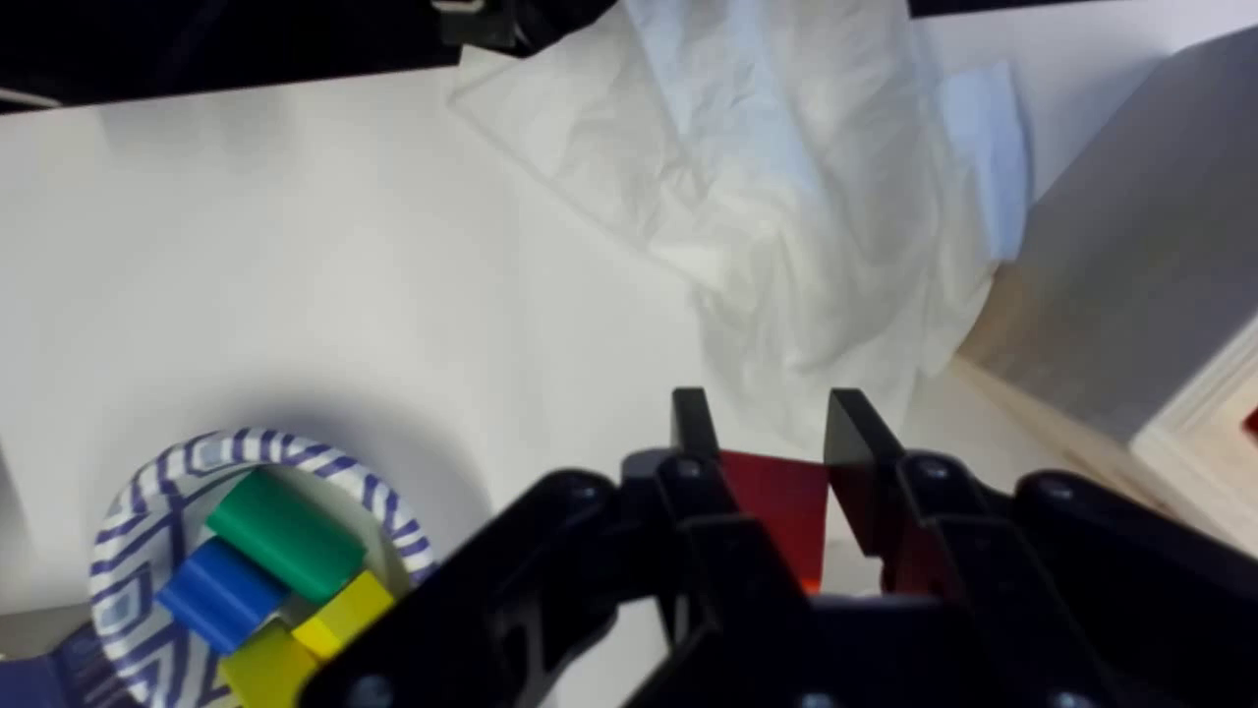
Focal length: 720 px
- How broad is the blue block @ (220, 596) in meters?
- 0.04 meters
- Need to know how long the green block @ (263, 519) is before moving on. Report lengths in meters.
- 0.06 meters
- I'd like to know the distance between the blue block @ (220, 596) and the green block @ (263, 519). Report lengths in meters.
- 0.04 meters
